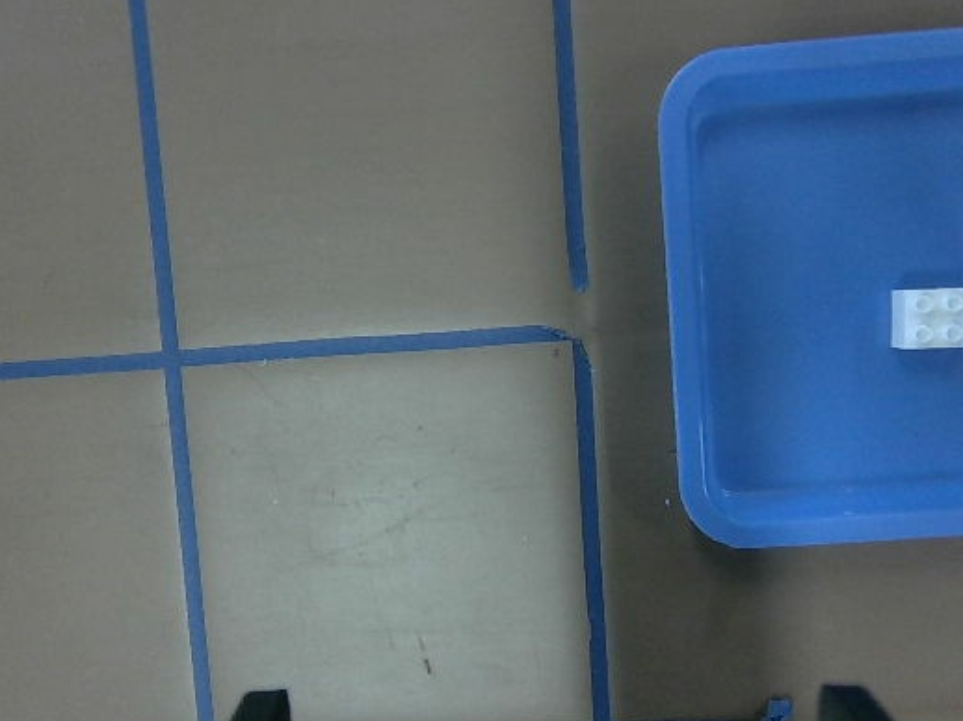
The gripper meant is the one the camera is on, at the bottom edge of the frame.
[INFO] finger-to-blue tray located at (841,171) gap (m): 0.41
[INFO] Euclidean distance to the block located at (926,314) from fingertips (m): 0.39
